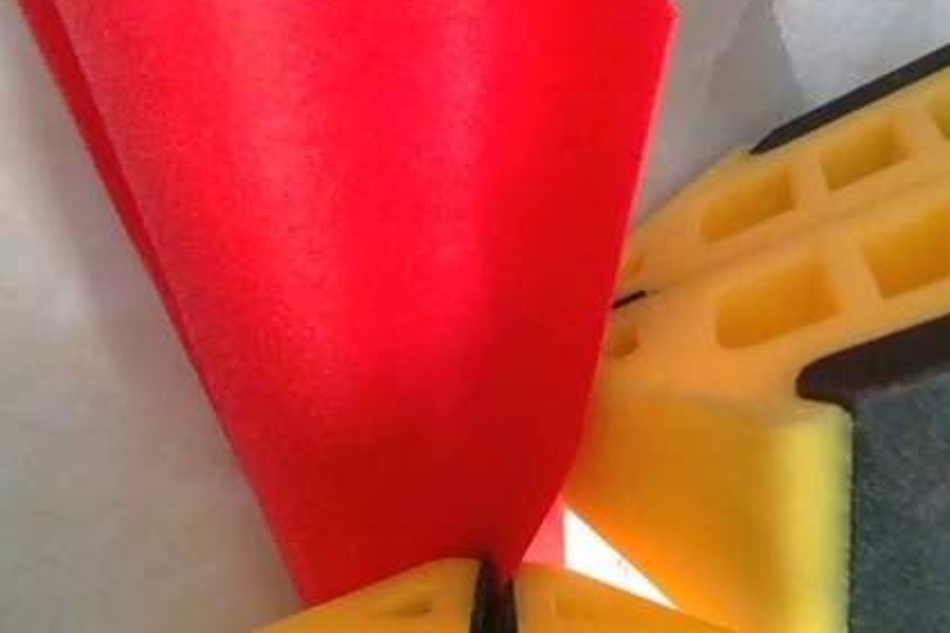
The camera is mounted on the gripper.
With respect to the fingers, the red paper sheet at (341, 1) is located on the left.
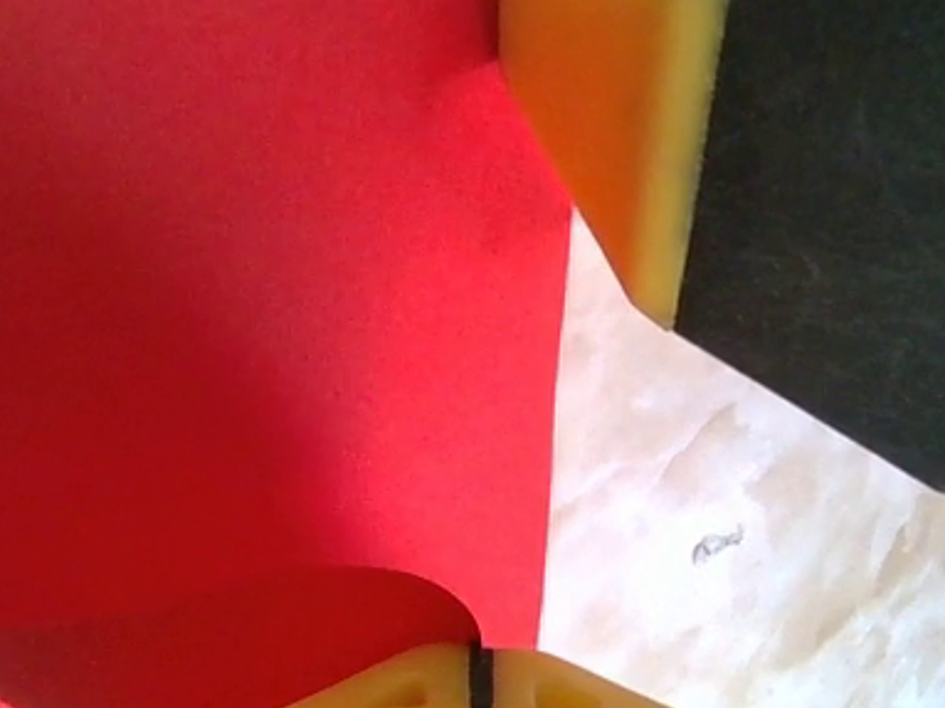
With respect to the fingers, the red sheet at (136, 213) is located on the left.
